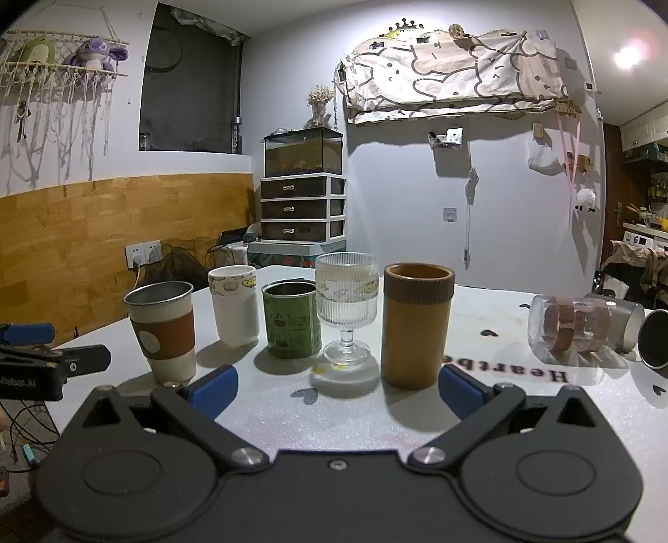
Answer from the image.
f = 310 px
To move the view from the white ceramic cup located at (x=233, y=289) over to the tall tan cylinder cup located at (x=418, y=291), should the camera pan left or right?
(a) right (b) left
a
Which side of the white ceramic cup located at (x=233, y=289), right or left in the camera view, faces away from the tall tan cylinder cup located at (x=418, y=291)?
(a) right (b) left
b
